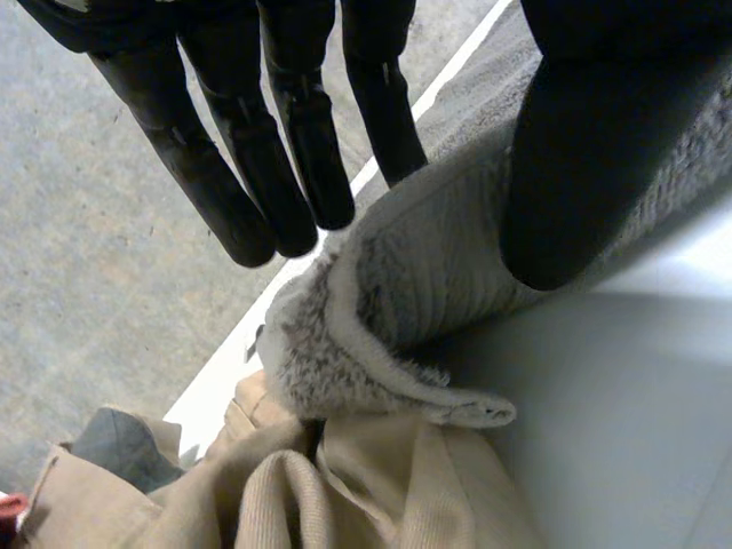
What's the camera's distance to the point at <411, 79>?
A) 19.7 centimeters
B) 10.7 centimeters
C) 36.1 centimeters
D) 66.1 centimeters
D) 66.1 centimeters
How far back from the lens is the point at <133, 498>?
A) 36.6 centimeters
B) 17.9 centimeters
B) 17.9 centimeters
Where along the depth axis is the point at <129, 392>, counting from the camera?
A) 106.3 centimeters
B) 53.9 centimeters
B) 53.9 centimeters
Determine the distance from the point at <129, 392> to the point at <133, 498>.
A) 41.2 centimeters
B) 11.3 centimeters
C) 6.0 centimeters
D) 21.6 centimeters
A) 41.2 centimeters
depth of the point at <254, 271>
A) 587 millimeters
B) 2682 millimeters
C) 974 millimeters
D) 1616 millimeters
A) 587 millimeters
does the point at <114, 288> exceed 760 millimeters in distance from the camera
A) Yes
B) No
B) No
